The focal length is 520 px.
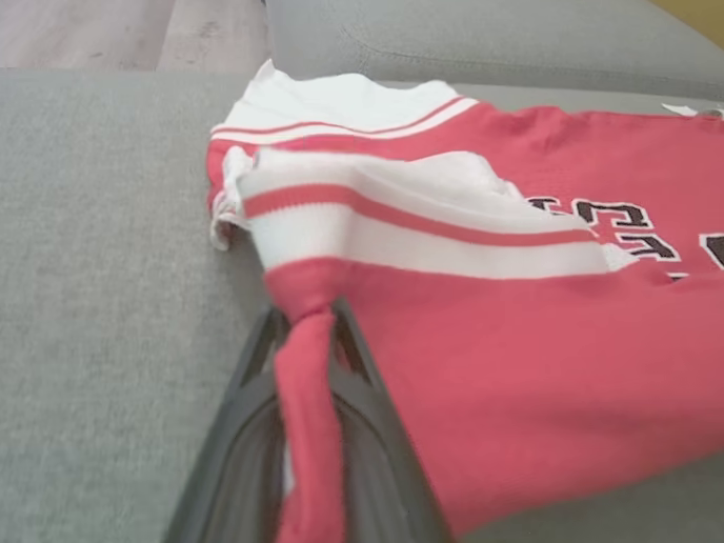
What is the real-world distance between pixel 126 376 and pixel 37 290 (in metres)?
0.052

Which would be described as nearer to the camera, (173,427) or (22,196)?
(173,427)

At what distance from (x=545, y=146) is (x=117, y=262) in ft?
0.757

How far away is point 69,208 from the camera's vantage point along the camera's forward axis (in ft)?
0.672

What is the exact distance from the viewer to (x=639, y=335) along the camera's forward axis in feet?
0.547

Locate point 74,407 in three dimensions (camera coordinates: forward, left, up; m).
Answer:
(0.144, 0.085, -0.041)

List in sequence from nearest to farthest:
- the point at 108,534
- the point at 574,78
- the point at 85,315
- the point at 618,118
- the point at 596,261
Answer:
1. the point at 108,534
2. the point at 85,315
3. the point at 596,261
4. the point at 618,118
5. the point at 574,78

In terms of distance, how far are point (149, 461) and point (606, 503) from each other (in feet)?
0.434

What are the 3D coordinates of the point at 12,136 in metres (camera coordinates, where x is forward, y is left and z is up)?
(0.244, 0.180, 0.070)

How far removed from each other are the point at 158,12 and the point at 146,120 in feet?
4.626

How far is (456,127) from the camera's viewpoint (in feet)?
0.954

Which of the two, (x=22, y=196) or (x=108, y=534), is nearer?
(x=108, y=534)

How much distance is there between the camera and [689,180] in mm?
287

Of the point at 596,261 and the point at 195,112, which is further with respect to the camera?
the point at 195,112

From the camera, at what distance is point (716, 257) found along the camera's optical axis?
231 mm

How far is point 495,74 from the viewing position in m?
0.562

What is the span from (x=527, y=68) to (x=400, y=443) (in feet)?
1.896

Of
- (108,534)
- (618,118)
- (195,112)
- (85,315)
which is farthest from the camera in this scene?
(618,118)

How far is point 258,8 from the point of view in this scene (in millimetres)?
1556

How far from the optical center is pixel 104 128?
0.853ft

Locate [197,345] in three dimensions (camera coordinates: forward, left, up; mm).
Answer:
(167, 55, -25)

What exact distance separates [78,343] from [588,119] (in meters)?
0.306

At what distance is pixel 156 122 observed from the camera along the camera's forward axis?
0.271 m
